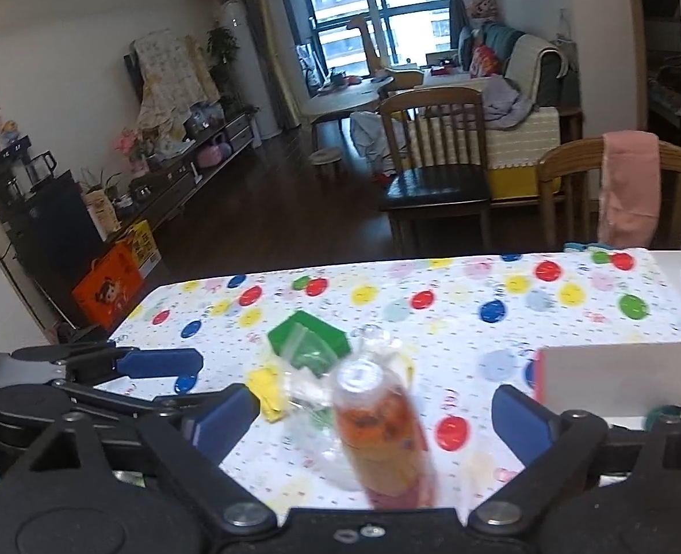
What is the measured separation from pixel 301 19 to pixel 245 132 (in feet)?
5.03

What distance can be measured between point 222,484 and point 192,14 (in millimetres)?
4881

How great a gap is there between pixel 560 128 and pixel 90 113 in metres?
3.10

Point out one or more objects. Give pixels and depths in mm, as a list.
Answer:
- red-and-white box (648, 376): 323 mm

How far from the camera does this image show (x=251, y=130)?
4.43 metres

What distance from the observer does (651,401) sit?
0.34 metres

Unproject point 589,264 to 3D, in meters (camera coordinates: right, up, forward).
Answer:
(0.373, 0.022, 0.571)

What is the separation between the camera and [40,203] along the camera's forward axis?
6.475 feet

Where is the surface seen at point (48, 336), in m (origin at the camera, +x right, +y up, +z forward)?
(-1.702, -0.320, 2.050)

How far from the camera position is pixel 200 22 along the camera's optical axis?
12.663 feet

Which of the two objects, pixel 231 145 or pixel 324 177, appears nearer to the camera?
pixel 324 177

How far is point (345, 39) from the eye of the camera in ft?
14.33

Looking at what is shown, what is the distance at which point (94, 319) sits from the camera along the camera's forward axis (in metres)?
2.24

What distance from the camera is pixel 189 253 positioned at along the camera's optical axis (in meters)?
2.82

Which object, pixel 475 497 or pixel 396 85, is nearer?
pixel 475 497

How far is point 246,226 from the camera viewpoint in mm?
2896

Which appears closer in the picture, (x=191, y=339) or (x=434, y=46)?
(x=191, y=339)

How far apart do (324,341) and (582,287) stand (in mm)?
368
